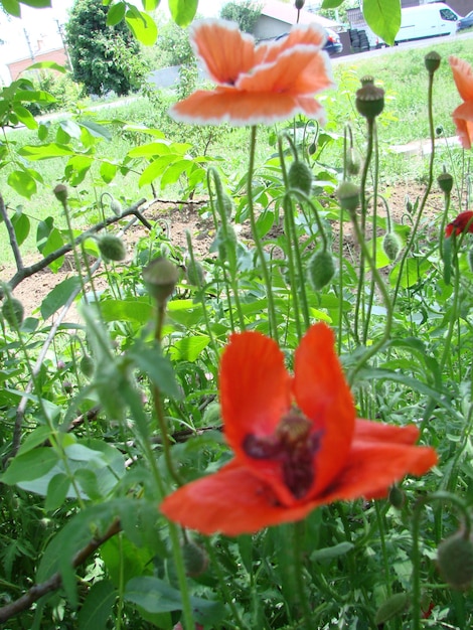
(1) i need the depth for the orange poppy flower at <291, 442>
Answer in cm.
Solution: 38 cm
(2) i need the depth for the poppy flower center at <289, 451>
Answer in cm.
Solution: 38 cm
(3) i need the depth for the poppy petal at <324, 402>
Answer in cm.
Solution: 37 cm
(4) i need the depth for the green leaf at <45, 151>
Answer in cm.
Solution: 85 cm
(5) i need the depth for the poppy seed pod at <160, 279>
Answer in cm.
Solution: 37 cm
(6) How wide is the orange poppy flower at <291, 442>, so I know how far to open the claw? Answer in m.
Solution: 0.10 m
